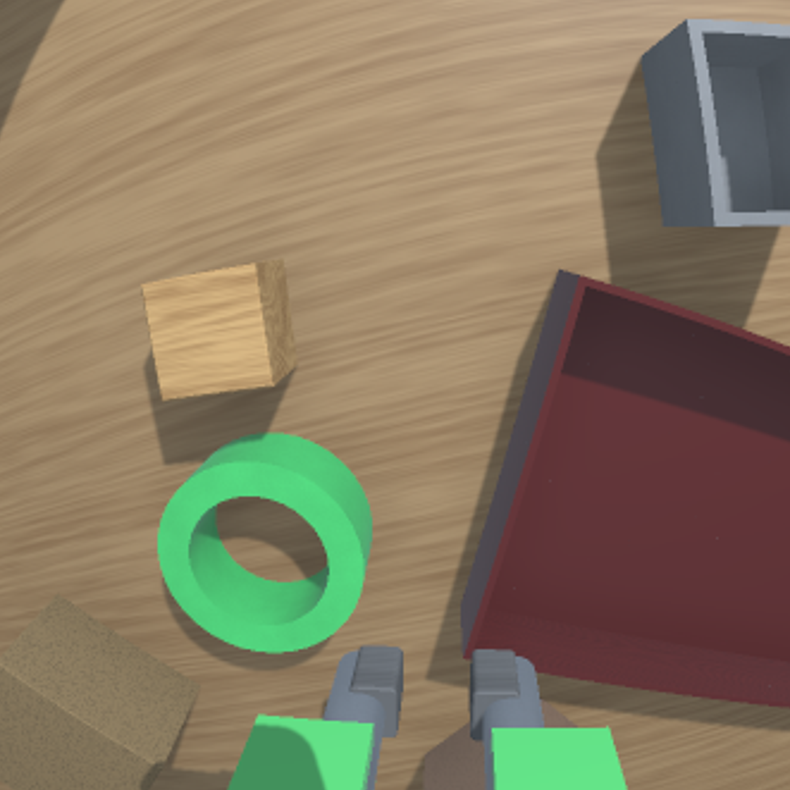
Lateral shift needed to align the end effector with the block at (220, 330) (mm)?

Left: 101 millimetres

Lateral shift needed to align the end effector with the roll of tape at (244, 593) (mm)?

Left: 118 millimetres

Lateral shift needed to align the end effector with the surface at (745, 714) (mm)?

Right: 219 millimetres

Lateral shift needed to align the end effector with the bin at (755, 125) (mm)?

Right: 163 millimetres

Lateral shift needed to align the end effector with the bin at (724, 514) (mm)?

Right: 164 millimetres

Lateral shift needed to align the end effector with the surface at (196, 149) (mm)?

Left: 131 millimetres

